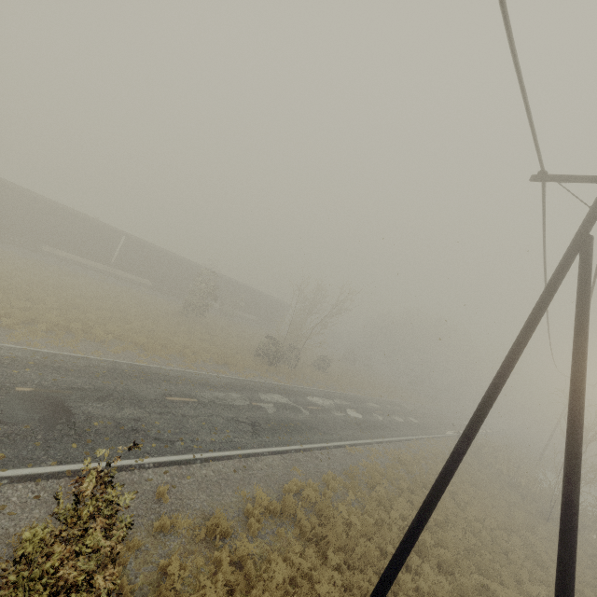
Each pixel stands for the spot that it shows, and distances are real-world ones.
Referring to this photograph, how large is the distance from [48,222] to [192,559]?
30.6 meters

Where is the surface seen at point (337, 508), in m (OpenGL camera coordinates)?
(1.50, -8.15, -11.57)

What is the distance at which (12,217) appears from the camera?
2498cm

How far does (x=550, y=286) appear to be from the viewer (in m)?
6.58

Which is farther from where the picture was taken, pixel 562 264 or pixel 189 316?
pixel 189 316

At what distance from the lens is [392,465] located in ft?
56.2

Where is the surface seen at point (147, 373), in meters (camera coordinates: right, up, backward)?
(-7.48, -3.73, -14.81)

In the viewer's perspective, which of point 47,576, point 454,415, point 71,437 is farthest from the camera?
point 454,415

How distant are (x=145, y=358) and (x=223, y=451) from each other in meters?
8.30

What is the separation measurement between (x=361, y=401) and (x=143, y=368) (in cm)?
2103

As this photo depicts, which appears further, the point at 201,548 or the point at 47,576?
the point at 201,548

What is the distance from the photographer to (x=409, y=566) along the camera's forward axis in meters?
10.2

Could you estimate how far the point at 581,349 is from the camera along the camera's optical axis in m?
5.91

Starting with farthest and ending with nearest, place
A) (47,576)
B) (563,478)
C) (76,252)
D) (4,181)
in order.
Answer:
(76,252) → (4,181) → (563,478) → (47,576)

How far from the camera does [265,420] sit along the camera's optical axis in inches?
613

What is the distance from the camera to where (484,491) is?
2086cm

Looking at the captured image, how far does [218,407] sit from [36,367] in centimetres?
734

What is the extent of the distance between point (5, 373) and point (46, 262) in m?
21.7

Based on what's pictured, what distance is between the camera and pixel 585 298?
6129 millimetres

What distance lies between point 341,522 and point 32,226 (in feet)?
106
